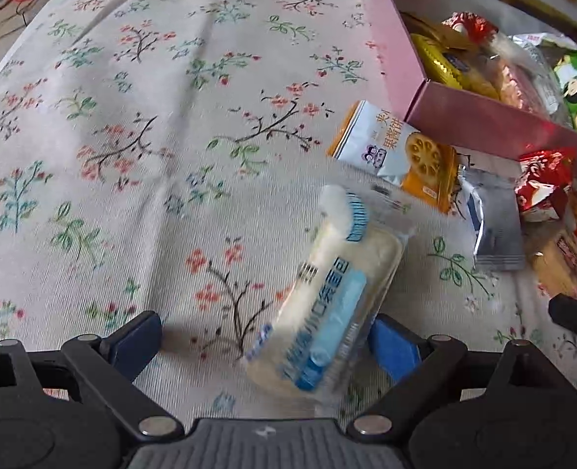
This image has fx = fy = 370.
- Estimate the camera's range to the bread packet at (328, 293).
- The distance between the lens and the bread packet at (328, 293) is 0.146 m.
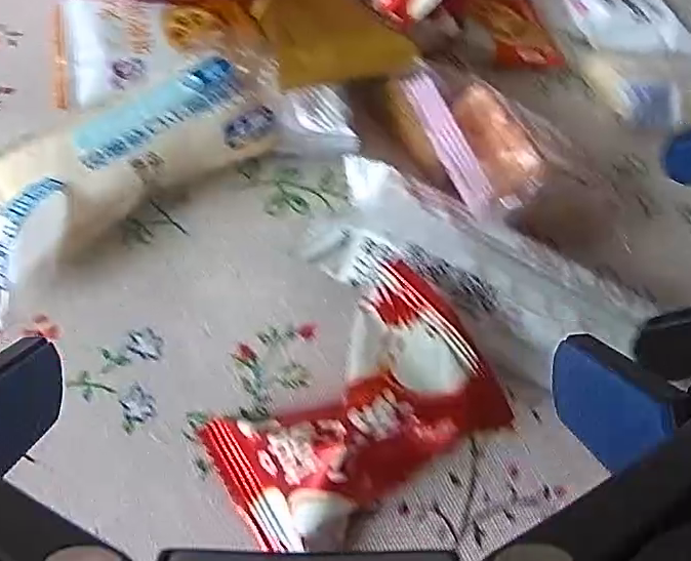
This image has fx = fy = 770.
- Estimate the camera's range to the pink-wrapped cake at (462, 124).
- The distance between the lens and the pink-wrapped cake at (462, 124) is 0.225 m.
